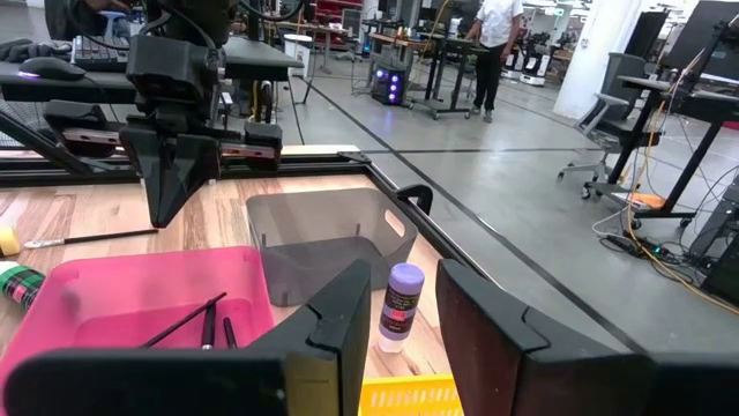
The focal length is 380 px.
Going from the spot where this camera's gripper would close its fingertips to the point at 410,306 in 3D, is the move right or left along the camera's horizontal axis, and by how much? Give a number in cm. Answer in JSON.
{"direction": "right", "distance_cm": 2.9}

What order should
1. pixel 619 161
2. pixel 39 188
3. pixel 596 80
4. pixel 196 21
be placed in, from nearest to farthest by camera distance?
pixel 196 21, pixel 39 188, pixel 619 161, pixel 596 80

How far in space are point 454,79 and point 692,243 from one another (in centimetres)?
380.4

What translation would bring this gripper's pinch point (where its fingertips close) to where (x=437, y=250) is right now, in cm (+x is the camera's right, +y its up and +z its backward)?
(9.5, -4.5, -48.0)

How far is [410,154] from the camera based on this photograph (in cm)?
360.7

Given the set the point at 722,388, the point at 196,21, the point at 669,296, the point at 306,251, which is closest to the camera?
the point at 722,388

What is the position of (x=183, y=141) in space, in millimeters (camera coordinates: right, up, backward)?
(-154, 56, -309)

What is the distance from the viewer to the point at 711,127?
244.8 cm

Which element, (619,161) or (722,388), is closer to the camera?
(722,388)

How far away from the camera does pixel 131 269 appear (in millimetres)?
375

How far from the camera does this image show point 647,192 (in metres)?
3.123

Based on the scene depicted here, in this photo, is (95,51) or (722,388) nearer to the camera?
(722,388)

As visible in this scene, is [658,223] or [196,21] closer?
[196,21]

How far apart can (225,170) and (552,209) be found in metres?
2.844

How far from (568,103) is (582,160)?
2.088 metres

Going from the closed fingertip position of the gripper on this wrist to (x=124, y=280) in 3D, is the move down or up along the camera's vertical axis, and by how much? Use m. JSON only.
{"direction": "down", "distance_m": 0.053}

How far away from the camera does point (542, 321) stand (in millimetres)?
67

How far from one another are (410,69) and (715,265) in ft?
13.172

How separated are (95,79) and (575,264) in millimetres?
2484

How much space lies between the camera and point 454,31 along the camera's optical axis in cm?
467.9

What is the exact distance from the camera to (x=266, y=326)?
0.347 m

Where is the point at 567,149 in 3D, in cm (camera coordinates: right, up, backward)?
(241.0, 72.7, -454.9)

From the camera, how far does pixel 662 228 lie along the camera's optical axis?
295.6 cm

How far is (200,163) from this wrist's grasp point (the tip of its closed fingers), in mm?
273

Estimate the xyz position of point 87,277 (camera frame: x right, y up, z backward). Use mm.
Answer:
(-274, -67, -362)

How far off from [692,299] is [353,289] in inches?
111.73

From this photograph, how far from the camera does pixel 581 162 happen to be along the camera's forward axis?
4.047 m
